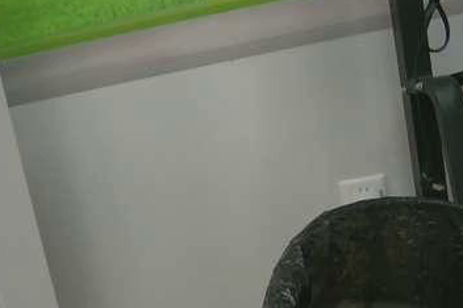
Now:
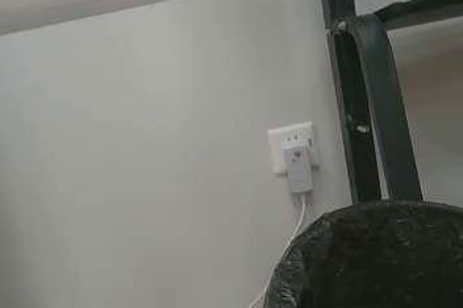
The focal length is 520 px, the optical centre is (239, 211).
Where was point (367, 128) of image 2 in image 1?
[442, 185]
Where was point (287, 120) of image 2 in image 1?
[359, 171]
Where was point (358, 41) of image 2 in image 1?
[435, 101]
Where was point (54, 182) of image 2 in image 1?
[133, 225]
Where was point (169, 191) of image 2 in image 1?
[240, 237]
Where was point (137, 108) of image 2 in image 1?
[214, 158]
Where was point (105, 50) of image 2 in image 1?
[186, 103]
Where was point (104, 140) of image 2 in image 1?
[181, 187]
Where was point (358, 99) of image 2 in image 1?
[433, 156]
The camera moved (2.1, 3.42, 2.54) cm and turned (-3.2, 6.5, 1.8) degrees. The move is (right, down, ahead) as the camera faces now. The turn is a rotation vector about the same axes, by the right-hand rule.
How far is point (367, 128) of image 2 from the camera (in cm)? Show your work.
Same point in image 1: (442, 185)
Lens distortion: small
With the camera's turn undone = (442, 185) rotated by (3.2, -6.5, -1.8) degrees = (376, 152)
Parallax in y = 152 − 128 = 24 px
Pixels from centre = 152 − 211 = -59 px
Depth = (focal length × move down − pixels from centre × move ahead) ÷ parallax = (520 × 3.42 − (-59) × 2.54) ÷ 24 = (1778.4 − (-149.86)) ÷ 24 = 1928.26 ÷ 24 = 80.3 cm
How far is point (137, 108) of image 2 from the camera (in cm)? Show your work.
Same point in image 1: (214, 158)
Lens distortion: small
With the camera's turn undone = (214, 158) rotated by (3.2, -6.5, -1.8) degrees = (152, 129)
Parallax in y = 129 − 108 = 21 px
Pixels from centre = 129 − 211 = -82 px
Depth = (focal length × move down − pixels from centre × move ahead) ÷ parallax = (520 × 3.42 − (-82) × 2.54) ÷ 21 = (1778.4 − (-208.28)) ÷ 21 = 1986.68 ÷ 21 = 94.6 cm
